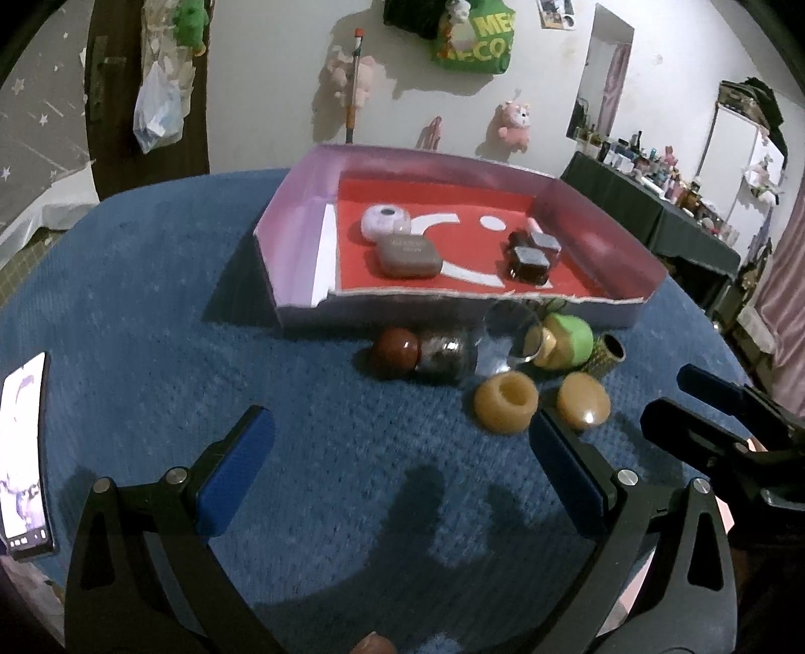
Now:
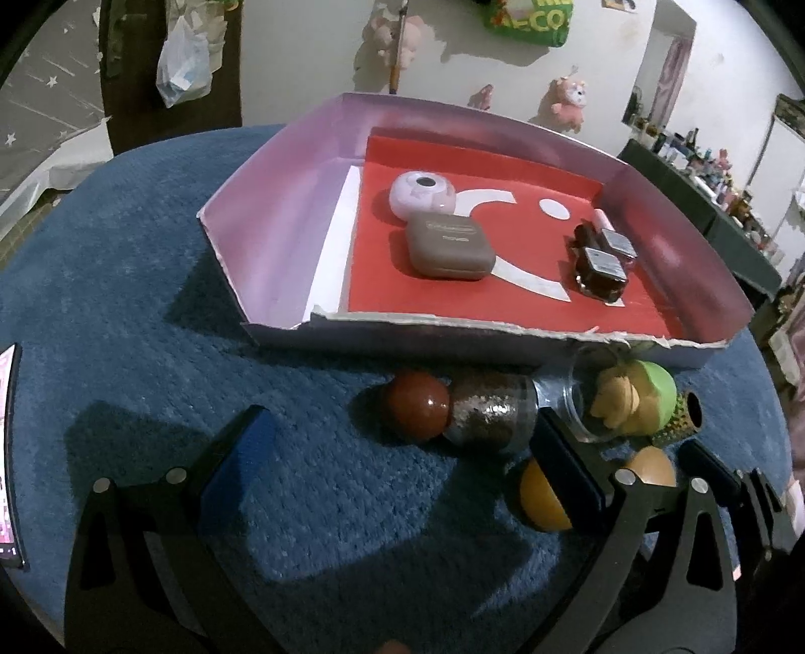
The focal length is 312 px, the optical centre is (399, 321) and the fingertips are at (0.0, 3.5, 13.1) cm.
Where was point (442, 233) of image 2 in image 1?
[403, 247]
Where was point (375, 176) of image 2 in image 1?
[347, 211]
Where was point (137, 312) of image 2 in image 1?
[175, 317]
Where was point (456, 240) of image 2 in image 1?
[413, 251]
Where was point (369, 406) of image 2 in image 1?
[365, 357]
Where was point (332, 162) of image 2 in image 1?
[312, 200]
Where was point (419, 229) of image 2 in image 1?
[385, 247]
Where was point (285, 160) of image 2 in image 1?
[288, 200]
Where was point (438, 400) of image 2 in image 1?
[411, 344]
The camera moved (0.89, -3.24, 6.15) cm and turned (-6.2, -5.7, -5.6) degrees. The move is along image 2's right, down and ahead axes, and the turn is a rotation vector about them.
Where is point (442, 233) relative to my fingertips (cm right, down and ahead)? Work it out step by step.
Same point in image 1: (403, 247)
Lens distortion: small
Corrected for the turn = (403, 247) rotated by (6.2, 5.7, 5.6) degrees = (444, 212)
Shift in y = 212 - 233 = -21 px
Pixels from centre = 212 - 321 = -109 px
Depth = (focal length · move down - pixels from centre · move ahead) / shift = (312 · (-3.24) - (-109) · 6.15) / (-21) = (-1010.88 - (-670.35)) / (-21) = -340.53 / (-21) = 16.2 cm
Right of the camera = (x - centre x) · depth / focal length = (442 - 399) · 16.2 / 312 = 2.2 cm
Down from the camera = (y - centre y) · depth / focal length = (233 - 321) · 16.2 / 312 = -4.6 cm
From the fingertips = (right, down, depth) - fingertips = (2.2, -4.6, 16.2) - (0.0, 3.5, 13.1) = (2.2, -8.1, 3.1) cm
Is that point where the fingertips would close? no
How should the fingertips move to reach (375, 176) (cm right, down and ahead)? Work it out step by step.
Same point in image 1: (347, 211)
Lens distortion: too large to triangulate
Depth ≈ 24.3 cm
Right of the camera ≈ -2.1 cm
Down from the camera ≈ -12.3 cm
From the fingertips = (right, down, depth) - fingertips = (-2.1, -12.3, 24.3) - (0.0, 3.5, 13.1) = (-2.1, -15.8, 11.2) cm
Is that point where the fingertips would close? no
